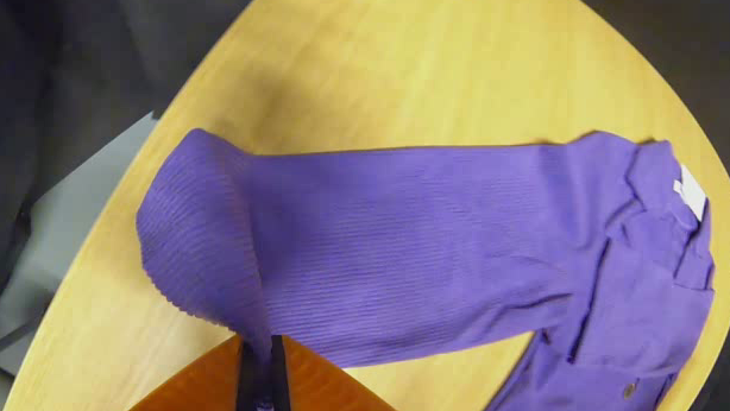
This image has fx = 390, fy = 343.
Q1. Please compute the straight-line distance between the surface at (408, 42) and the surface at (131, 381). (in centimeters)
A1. 35.8 cm.

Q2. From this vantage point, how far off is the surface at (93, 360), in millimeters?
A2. 177 mm.

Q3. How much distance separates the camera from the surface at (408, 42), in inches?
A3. 11.6 in.

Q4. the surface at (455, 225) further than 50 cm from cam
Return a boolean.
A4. False

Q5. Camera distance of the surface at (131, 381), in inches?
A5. 7.2 in.

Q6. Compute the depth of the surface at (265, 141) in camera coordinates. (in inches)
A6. 9.5 in.

